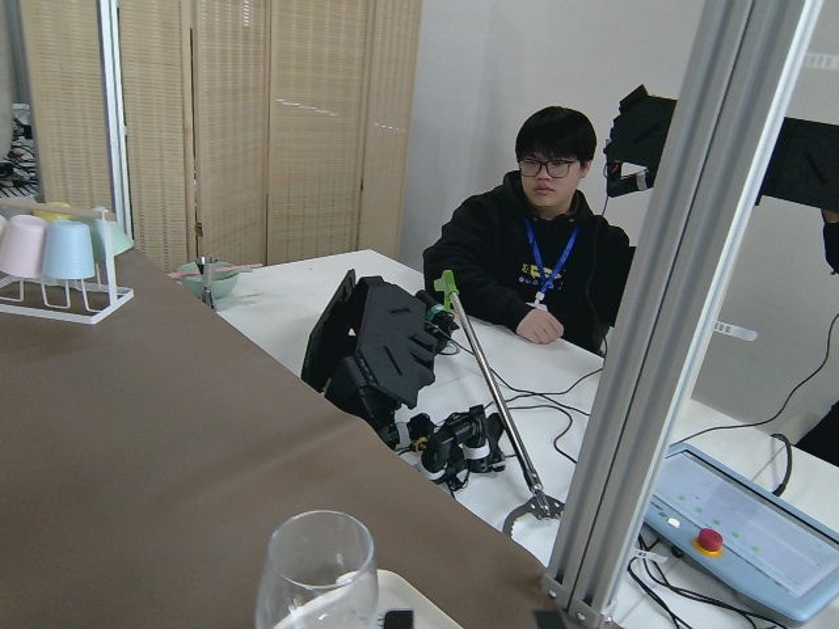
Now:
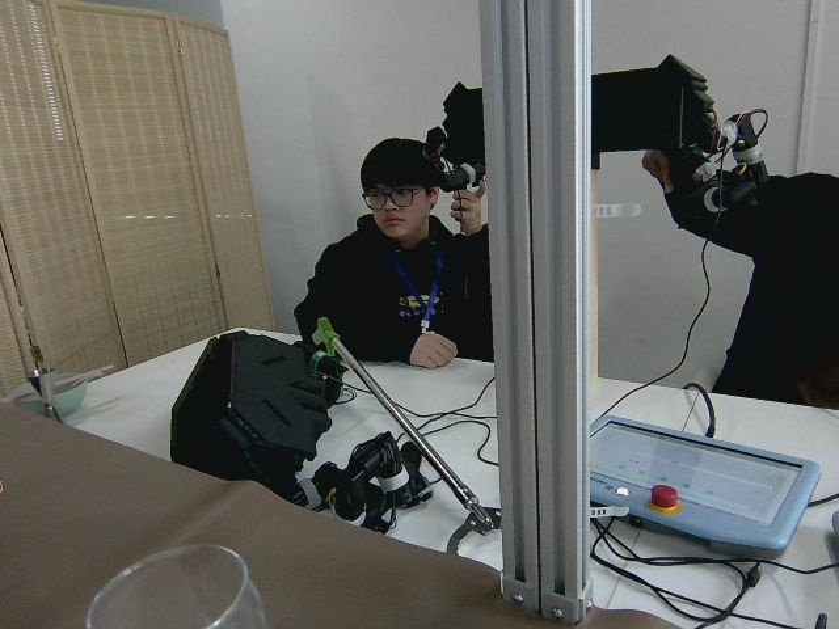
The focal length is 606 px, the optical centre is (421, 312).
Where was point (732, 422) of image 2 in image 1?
[805, 486]
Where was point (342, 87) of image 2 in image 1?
[524, 24]
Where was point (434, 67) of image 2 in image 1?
[623, 24]
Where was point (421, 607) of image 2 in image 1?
[473, 572]
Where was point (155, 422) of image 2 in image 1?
[287, 326]
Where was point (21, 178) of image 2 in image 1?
[217, 70]
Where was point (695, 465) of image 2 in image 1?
[750, 518]
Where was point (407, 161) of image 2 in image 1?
[571, 133]
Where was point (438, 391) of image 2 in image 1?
[534, 368]
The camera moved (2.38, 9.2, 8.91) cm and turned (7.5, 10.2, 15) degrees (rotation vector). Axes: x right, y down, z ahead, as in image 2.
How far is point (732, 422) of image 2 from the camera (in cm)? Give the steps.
Same point in image 1: (805, 486)
Lens distortion: small
Without the rotation = (805, 486) rotated by (-7.5, -10.2, -15) degrees = (717, 466)
Disparity in y = 466 − 422 = 44 px
Pixels from centre = 466 − 312 = 154 px
Depth = (focal length × move down − pixels from centre × move ahead) ÷ disparity = (606 × 9.2 − 154 × 8.91) ÷ 44 = (5575.2 − 1372.14) ÷ 44 = 4203.06 ÷ 44 = 95.5 cm
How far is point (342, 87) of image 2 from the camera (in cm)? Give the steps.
Same point in image 1: (524, 24)
Lens distortion: small
Without the rotation = (524, 24) rotated by (-7.5, -10.2, -15) degrees = (350, 114)
Disparity in y = 114 − 87 = 27 px
Pixels from centre = 114 − 312 = -198 px
Depth = (focal length × move down − pixels from centre × move ahead) ÷ disparity = (606 × 9.2 − (-198) × 8.91) ÷ 27 = (5575.2 − (-1764.18)) ÷ 27 = 7339.38 ÷ 27 = 271.8 cm
